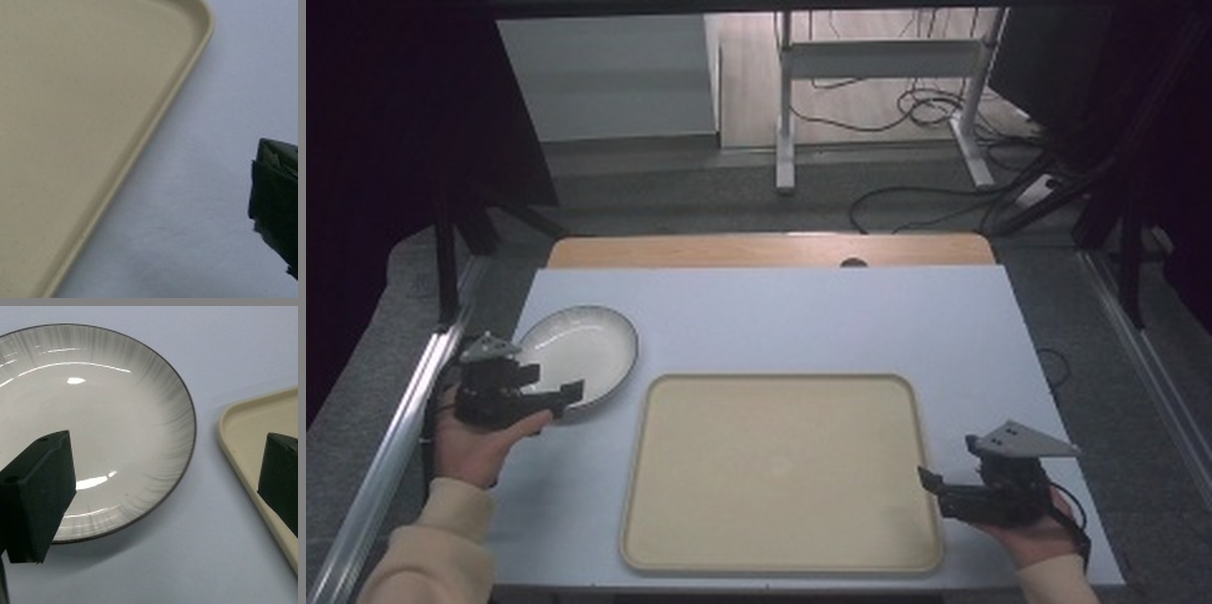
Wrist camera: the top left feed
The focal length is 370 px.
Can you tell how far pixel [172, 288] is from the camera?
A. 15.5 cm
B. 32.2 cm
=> A
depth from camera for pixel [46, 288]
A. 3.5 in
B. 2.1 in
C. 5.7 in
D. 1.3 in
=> C
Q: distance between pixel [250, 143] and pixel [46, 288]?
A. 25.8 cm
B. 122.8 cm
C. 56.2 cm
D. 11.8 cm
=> D
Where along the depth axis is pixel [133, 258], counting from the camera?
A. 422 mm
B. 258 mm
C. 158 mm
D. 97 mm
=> C
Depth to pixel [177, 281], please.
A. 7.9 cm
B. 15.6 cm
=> B
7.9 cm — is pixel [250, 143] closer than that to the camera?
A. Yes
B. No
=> B
